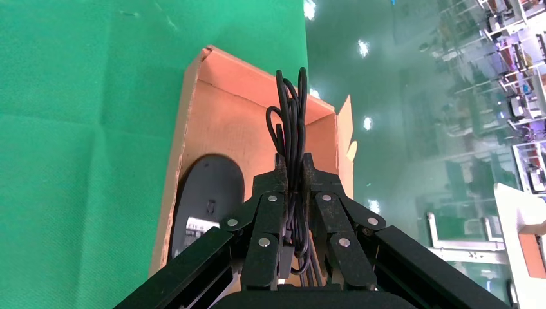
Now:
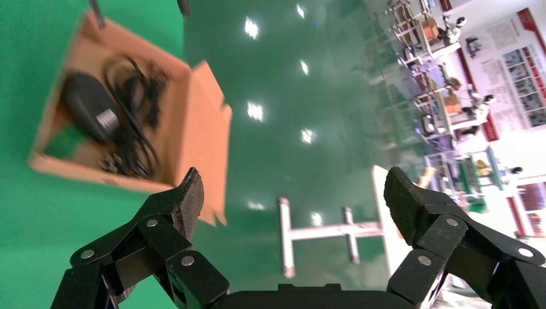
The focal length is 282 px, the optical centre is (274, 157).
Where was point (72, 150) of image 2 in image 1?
hidden
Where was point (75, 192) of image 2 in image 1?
out of view
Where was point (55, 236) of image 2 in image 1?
out of view
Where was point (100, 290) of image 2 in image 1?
on the gripper
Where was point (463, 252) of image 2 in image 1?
on the gripper
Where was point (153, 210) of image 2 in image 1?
on the gripper
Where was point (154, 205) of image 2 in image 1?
on the gripper
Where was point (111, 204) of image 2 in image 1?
out of view
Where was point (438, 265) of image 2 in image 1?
on the gripper
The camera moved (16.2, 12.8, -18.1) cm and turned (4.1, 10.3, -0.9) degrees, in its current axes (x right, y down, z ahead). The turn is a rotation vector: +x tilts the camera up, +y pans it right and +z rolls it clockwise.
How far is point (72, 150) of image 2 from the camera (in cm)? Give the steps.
In image 1: hidden, so can't triangulate
Depth by eye ~ 40.0 cm
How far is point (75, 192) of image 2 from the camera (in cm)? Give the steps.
In image 1: out of view, so can't triangulate
Depth by eye ~ 39.4 cm
